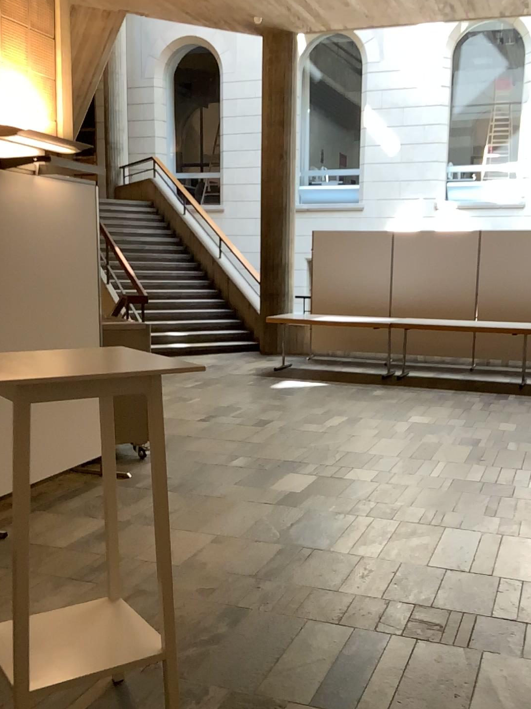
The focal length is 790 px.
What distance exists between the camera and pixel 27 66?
194 inches

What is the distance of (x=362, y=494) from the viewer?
485 cm

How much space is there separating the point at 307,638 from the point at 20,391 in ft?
5.30

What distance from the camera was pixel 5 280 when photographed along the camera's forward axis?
4.39 metres

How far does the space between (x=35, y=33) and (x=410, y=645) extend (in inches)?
165

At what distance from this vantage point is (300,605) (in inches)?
134

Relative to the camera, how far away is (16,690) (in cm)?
219

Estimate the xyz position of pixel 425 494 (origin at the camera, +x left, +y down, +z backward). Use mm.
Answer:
(-1001, 877, -4867)

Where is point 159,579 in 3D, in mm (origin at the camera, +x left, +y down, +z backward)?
(349, 746, -2606)

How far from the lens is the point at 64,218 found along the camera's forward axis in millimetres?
4931

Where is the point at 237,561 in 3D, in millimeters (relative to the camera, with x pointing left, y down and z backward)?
(138, 1019, -3866)

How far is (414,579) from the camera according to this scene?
3657mm

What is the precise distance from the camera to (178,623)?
3.22 metres

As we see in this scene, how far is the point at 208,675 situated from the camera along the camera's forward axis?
2812 millimetres
